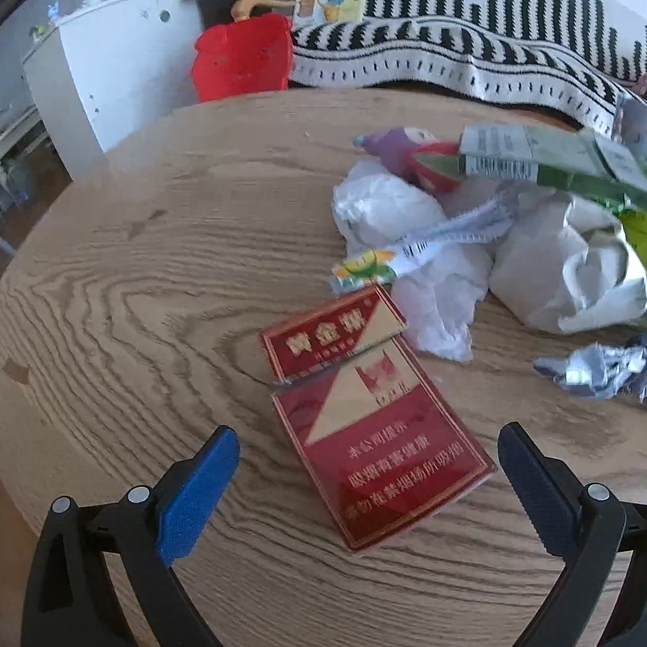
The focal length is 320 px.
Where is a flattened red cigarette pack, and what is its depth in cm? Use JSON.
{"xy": [374, 442], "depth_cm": 10.2}
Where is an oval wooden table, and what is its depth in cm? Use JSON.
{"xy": [120, 291], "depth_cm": 16.5}
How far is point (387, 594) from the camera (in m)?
0.092
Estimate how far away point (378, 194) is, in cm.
14.6
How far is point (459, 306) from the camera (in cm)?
13.8
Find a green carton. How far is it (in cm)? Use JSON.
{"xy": [572, 161], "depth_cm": 11.0}
